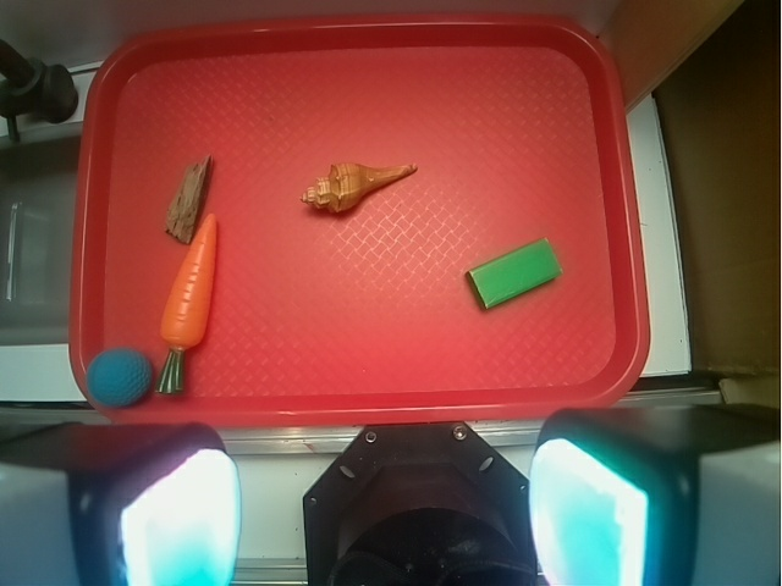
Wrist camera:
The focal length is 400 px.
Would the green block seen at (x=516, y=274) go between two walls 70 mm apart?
Yes.

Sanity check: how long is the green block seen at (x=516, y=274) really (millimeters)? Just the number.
71

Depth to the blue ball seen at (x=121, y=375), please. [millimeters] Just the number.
286

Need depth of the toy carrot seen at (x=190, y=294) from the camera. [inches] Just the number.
11.8

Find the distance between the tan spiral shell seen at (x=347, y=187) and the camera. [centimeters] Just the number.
30.8

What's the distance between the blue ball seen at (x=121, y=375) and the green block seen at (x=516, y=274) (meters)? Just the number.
0.303

